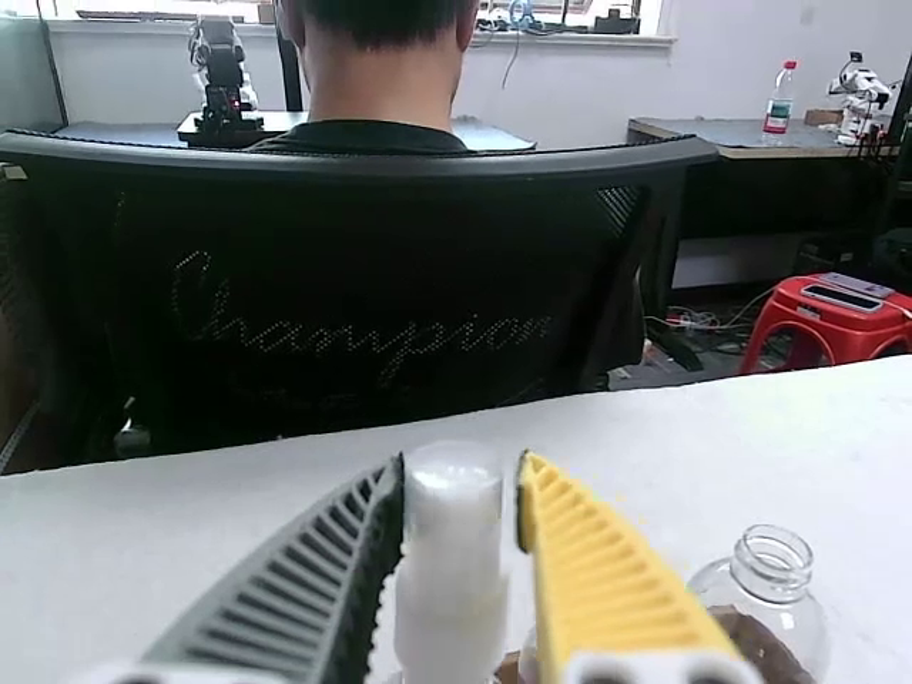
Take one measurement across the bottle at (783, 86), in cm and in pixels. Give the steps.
Actual size ≈ 21.2 cm
Edges: (774, 133), (789, 60)
Size in pixels = √((789 - 774)² + (133 - 60)²) = 75 px
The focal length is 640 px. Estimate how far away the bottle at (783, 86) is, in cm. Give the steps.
Distance from the camera = focal length · actual size / size in pixels = 640 · 21.2 / 75 = 180.9 cm
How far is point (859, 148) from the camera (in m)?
1.66
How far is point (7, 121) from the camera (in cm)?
132.5
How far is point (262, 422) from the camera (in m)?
0.54
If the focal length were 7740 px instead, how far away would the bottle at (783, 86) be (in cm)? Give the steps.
Distance from the camera = focal length · actual size / size in pixels = 7740 · 21.2 / 75 = 2187.8 cm
